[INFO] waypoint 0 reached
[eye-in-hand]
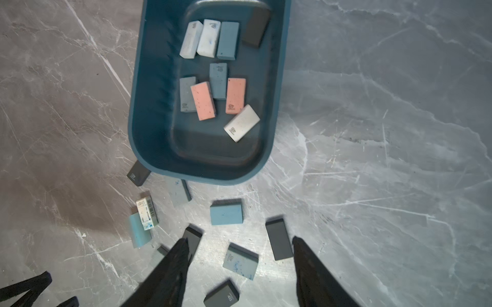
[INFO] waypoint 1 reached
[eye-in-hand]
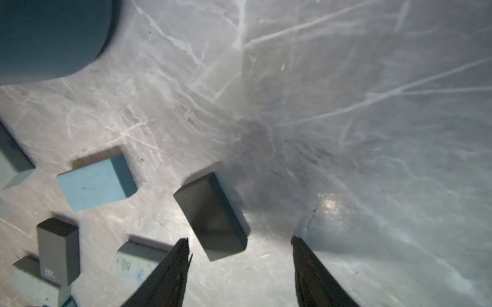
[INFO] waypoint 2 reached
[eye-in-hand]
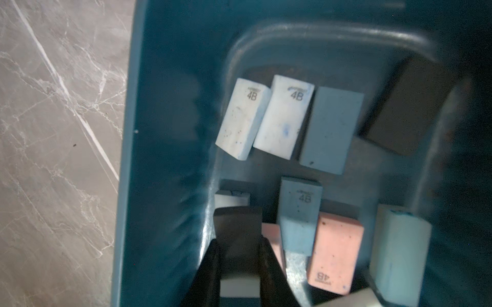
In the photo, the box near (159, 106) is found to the left of the gripper.
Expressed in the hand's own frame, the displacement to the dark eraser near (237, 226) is 2 millimeters left, 17 millimeters up and 1 millimeter back.
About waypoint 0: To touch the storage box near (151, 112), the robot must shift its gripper 116 millimeters left, 29 millimeters up and 156 millimeters forward.
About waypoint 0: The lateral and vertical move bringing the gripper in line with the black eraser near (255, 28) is 18 millimeters right and 121 millimeters up.
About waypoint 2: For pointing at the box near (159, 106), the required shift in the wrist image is up.
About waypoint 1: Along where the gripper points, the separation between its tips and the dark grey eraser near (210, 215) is 8 millimeters.
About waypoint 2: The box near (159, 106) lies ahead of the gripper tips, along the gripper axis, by 15 millimeters.
